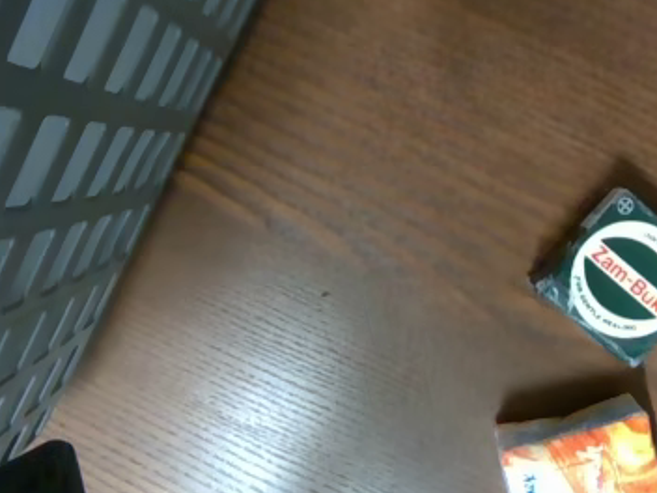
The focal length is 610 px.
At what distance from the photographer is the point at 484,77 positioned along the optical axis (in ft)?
1.003

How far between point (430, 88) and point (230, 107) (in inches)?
4.10

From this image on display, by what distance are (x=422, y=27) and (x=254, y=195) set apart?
122 mm

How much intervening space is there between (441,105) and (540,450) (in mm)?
178

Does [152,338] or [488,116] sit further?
[152,338]

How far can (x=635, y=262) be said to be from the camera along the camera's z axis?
27.6 cm

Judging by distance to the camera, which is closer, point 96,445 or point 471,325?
point 471,325

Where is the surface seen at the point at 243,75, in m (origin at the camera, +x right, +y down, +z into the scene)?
(-0.043, -0.089, 0.321)

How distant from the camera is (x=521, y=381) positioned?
1.036 feet

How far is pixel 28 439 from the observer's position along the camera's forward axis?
292 mm

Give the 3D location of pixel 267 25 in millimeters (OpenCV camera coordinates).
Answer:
(-31, -114, 317)

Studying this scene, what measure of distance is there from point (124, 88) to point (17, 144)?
0.053 meters

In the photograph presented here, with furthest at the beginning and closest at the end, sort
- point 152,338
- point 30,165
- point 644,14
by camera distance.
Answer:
1. point 152,338
2. point 644,14
3. point 30,165

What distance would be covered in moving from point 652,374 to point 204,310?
0.242 meters

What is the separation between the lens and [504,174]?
1.012ft

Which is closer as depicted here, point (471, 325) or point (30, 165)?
point (30, 165)

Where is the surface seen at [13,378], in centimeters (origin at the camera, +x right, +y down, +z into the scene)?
(-11.6, 4.9, 23.0)

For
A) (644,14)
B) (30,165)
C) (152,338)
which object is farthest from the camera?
(152,338)

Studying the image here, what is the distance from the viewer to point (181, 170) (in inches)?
12.94

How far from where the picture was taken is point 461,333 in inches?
12.50

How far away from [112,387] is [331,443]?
0.126m

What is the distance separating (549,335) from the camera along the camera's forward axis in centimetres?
31.2

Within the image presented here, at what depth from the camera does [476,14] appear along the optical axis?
30.4cm
